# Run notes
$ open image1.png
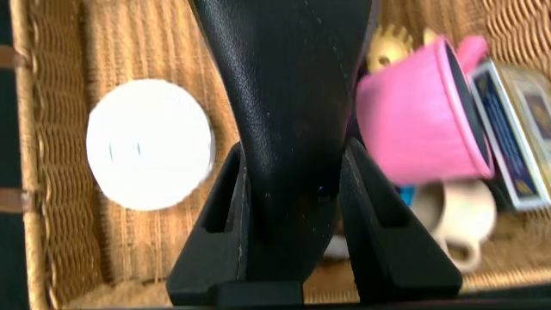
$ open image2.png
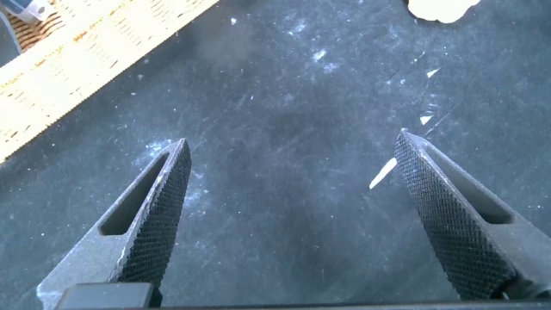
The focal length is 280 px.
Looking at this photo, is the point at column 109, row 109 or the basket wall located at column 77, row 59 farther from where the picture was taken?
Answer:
point at column 109, row 109
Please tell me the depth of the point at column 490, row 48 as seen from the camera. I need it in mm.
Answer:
262
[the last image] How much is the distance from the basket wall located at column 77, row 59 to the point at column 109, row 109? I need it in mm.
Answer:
49
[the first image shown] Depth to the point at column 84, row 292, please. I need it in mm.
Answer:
226
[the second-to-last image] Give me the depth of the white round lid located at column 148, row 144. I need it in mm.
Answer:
231
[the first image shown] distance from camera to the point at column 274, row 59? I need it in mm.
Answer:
82
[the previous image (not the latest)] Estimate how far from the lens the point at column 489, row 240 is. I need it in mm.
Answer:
238
